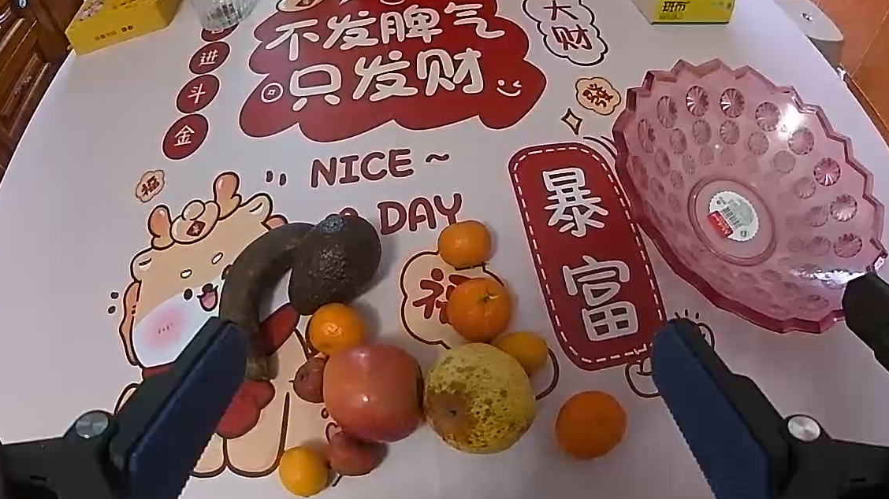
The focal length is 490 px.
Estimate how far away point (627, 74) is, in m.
0.506
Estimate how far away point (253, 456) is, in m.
0.285
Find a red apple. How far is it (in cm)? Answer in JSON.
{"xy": [373, 386], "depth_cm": 26.7}
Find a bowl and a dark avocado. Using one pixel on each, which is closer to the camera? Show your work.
Bowl: pixel (759, 204), depth ~ 39.3 cm
Dark avocado: pixel (338, 257), depth ~ 33.0 cm
Comparison: 33.0 < 39.3
Closer to the camera: dark avocado
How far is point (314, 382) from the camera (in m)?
0.297
